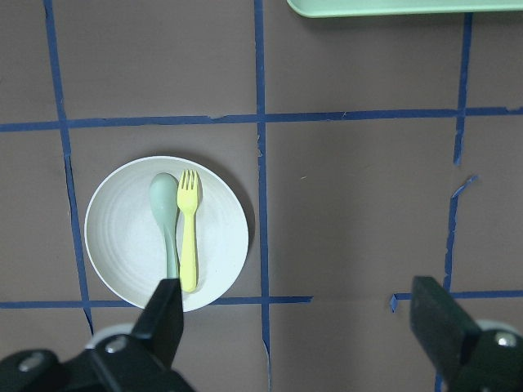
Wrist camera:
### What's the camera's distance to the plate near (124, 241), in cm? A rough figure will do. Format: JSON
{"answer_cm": 49}

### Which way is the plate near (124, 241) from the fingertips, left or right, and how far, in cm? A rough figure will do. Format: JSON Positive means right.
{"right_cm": -20}

